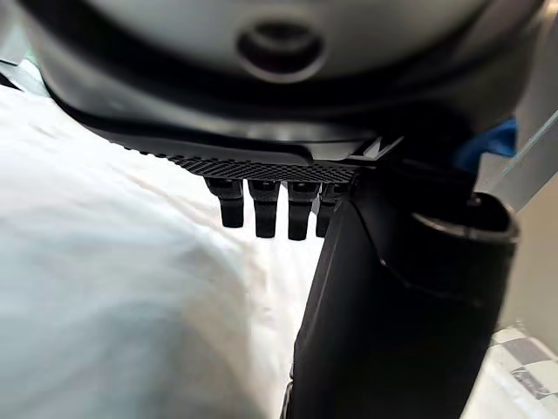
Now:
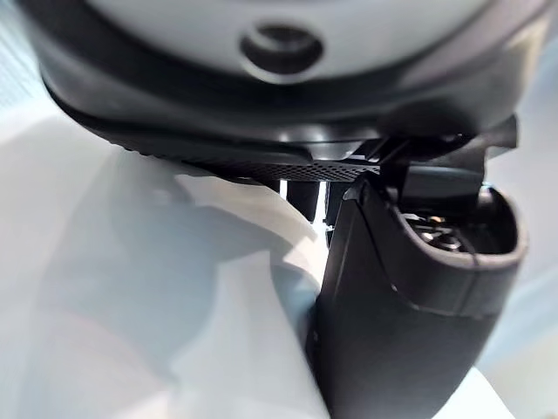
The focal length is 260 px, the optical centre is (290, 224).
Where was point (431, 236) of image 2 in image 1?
moved
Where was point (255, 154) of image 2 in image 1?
on the gripper
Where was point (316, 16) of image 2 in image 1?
moved
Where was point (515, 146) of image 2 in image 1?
moved
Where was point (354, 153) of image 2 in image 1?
on the gripper
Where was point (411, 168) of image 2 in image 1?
moved
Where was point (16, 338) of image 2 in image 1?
out of view
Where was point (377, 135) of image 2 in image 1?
on the gripper
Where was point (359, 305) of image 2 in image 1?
on the gripper
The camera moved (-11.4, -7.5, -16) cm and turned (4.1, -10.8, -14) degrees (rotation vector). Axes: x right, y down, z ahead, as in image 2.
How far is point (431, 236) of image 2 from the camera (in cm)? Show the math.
Same point in image 1: it moved, so can't triangulate
Estimated depth ≈ 4.8 cm
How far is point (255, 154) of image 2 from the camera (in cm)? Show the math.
Same point in image 1: it moves with the camera, so can't triangulate
Estimated depth ≈ 6.6 cm
